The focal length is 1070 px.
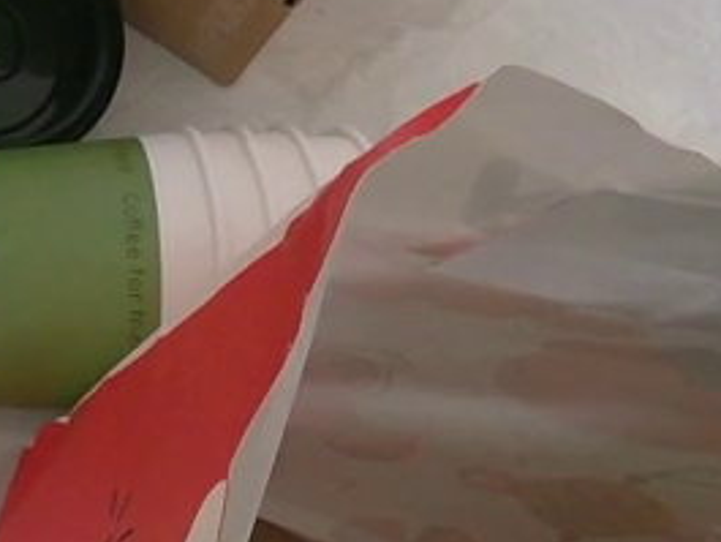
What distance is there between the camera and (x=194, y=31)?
360 millimetres

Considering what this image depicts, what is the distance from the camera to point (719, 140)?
1.589ft

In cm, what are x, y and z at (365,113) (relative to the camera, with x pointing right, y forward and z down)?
(0.1, 40.8, -5.9)

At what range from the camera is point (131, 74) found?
1.211 feet

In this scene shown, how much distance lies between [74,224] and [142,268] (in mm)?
21

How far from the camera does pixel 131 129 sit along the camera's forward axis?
36.4cm

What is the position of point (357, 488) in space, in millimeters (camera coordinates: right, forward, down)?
(-1, 274, 56)

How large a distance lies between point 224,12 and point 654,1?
223 mm

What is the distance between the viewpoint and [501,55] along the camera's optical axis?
1.454 ft

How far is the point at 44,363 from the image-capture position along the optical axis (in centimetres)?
27.2

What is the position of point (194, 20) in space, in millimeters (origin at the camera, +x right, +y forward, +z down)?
(-56, 355, -83)

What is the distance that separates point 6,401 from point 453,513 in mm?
124

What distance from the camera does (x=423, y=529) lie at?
0.945 ft

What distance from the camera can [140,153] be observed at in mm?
285

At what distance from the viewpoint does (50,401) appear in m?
0.289
